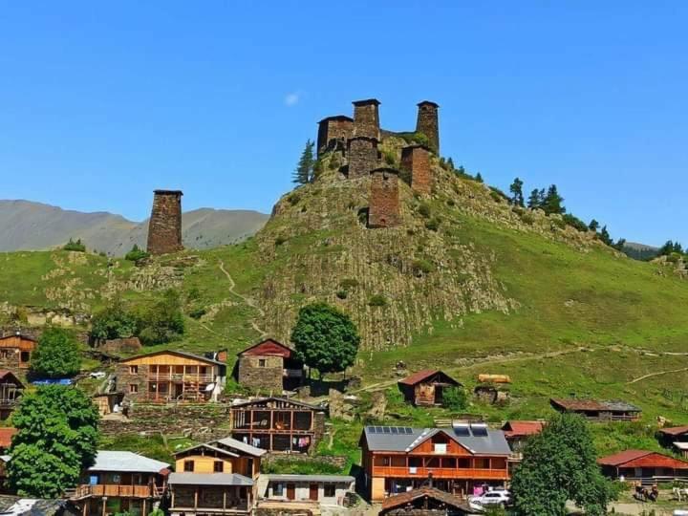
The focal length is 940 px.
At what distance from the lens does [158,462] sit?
66.1m

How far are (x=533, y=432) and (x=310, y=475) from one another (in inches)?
730

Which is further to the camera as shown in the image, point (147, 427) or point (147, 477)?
point (147, 427)

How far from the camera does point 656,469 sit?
70.6m

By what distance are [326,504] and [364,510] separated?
2.76m

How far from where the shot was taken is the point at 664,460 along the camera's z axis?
70.7m

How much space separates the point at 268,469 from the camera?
230ft

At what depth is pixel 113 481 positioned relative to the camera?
63969 millimetres

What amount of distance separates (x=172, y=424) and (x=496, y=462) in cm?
2658

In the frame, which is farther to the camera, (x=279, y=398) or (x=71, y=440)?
(x=279, y=398)

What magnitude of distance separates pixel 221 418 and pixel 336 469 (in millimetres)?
12276

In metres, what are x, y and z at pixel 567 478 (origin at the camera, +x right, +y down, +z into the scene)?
(14.83, 14.64, 62.16)

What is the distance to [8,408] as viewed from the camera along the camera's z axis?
256 feet

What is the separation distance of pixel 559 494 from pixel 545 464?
2.13 metres

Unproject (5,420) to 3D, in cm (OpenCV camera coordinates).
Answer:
(-2793, 1343, 7712)

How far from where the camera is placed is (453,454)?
6838 centimetres

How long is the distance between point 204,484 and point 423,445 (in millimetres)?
16321

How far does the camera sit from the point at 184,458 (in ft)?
216

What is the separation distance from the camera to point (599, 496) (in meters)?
61.8

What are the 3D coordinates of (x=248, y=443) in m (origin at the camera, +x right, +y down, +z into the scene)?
(-7.48, 14.62, 73.56)
